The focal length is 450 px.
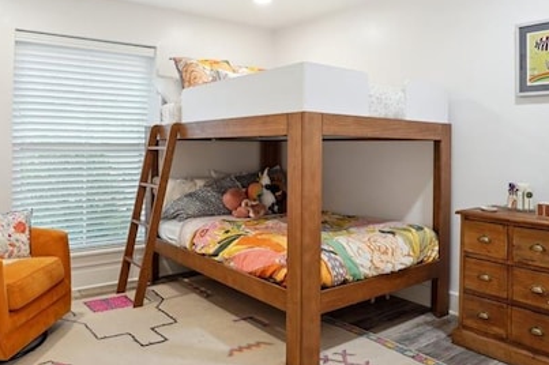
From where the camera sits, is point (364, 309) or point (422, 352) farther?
point (364, 309)

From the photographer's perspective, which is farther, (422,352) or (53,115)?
(53,115)

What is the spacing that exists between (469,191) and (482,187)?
98 mm

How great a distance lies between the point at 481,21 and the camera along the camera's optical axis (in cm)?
323

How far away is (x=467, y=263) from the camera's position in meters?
2.92

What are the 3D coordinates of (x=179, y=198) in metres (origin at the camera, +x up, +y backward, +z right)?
(-0.13, -3.93, -0.85)

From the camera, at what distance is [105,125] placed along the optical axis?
3815 millimetres

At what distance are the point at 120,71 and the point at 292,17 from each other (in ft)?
5.76

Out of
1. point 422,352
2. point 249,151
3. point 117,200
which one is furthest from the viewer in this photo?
point 249,151

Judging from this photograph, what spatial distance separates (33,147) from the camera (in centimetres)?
345

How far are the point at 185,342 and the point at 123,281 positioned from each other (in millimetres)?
1155

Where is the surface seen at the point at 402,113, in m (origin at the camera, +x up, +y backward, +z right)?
(0.46, -3.00, 0.82)

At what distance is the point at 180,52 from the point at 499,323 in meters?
3.25

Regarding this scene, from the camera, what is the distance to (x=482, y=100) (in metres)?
3.26

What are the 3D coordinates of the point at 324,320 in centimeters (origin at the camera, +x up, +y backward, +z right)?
(-96, -329, 34)

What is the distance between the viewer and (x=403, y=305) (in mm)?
3658

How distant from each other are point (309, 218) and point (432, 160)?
153cm

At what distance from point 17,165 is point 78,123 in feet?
1.96

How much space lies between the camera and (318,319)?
2506mm

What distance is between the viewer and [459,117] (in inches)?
133

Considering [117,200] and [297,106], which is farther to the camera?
[117,200]

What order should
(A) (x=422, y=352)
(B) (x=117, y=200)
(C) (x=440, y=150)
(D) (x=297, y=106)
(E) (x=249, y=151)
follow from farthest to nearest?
(E) (x=249, y=151), (B) (x=117, y=200), (C) (x=440, y=150), (A) (x=422, y=352), (D) (x=297, y=106)

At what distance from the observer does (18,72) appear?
3345 millimetres
